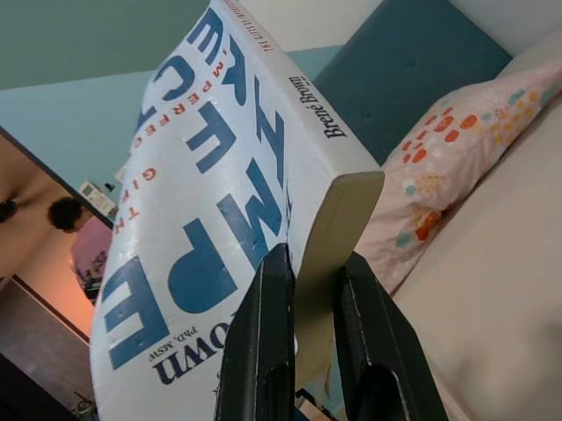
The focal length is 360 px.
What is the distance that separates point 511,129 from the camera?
2.373ft

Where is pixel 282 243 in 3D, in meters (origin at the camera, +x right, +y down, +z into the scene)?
(0.001, 0.010, 0.104)

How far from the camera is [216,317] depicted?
125 millimetres

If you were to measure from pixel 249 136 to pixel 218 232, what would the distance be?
0.042 m

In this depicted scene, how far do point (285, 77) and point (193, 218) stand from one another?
0.073 metres

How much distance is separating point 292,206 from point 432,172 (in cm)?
74.9

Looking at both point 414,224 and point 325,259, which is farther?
point 414,224

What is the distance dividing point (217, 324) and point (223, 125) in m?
0.089

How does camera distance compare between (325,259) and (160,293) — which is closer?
(325,259)

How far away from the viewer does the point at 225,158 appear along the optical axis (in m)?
0.159

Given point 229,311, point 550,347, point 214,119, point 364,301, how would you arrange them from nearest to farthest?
1. point 364,301
2. point 229,311
3. point 214,119
4. point 550,347

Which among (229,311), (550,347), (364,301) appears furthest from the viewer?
(550,347)

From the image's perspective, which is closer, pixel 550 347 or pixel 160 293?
pixel 160 293

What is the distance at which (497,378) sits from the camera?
14.49 inches

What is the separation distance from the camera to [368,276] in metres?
0.085

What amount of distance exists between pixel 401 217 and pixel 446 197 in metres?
0.101

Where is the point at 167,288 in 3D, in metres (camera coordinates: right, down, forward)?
(-0.042, 0.029, 0.134)

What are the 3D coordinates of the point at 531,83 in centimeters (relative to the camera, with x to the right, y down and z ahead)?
(50.2, -25.4, 70.9)

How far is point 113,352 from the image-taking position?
0.137m

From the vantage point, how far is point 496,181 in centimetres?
71.1

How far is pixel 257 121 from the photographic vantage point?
0.137 m

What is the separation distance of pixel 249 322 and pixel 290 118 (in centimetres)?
5.1

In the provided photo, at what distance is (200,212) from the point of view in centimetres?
15.2
